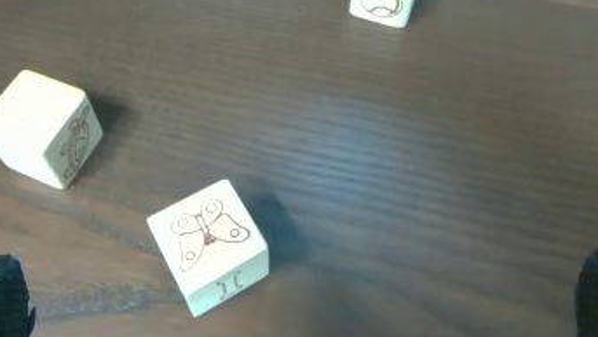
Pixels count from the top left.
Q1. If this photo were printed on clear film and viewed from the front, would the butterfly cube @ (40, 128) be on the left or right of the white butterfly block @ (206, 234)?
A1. left

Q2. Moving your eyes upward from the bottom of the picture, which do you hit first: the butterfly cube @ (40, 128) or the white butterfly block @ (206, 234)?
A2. the white butterfly block

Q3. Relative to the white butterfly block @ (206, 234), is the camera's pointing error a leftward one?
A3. no

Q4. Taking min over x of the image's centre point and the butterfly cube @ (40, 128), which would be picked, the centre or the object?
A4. the object

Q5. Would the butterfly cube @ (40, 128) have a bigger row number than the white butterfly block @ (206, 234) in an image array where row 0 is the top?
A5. no

